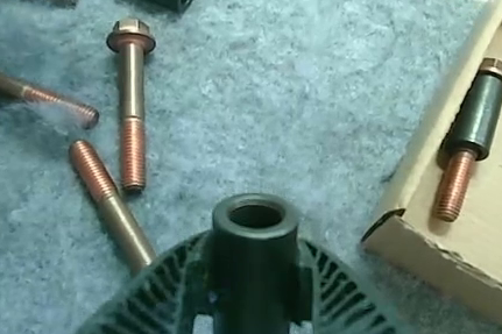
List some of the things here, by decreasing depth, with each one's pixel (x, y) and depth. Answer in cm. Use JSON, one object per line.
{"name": "copper flange bolt", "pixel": [132, 40], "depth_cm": 22.4}
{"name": "copper flange bolt", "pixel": [118, 218], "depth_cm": 19.8}

